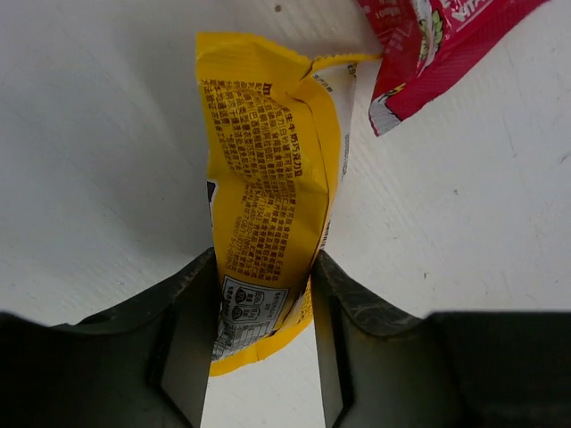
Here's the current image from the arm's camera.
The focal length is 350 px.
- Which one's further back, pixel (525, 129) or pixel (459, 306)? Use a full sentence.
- Measured from the camera, the farther of pixel (525, 129) and pixel (459, 306) is pixel (459, 306).
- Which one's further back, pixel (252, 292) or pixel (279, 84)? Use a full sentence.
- Measured from the camera, the farther of pixel (252, 292) and pixel (279, 84) is pixel (252, 292).
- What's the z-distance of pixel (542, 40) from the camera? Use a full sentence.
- The depth at pixel (542, 40) is 130 mm.
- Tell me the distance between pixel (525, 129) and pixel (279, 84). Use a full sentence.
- Pixel (279, 84) lies at a distance from pixel (525, 129) of about 113 mm.
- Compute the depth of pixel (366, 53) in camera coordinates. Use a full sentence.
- Pixel (366, 53) lies at roughly 121 mm from the camera.
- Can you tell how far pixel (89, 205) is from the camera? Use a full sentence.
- As far as I can tell, pixel (89, 205) is 133 mm from the camera.
